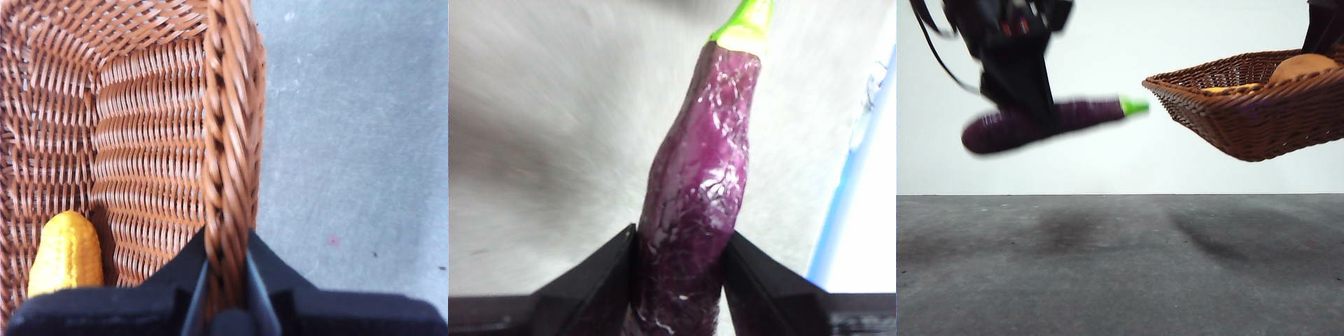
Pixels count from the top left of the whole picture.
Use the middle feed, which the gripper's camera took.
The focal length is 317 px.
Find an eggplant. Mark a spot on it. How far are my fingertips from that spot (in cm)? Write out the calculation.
Where the fingertips would meet: pixel (677, 232), depth ≈ 13.3 cm
Eggplant: pixel (703, 169), depth ≈ 9.7 cm
Ahead = object depth - fingertip depth = 9.7 - 13.3 = -3.6 cm
Right of the fingertips ≈ 0.8 cm
Down from the fingertips ≈ -2.7 cm
Straight-line distance = √(ahead² + right² + down²) = √((-3.6)² + 0.8² + (-2.7)²) = 4.6 cm
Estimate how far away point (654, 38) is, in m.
0.260
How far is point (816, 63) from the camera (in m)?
0.290
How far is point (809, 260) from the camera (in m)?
0.284
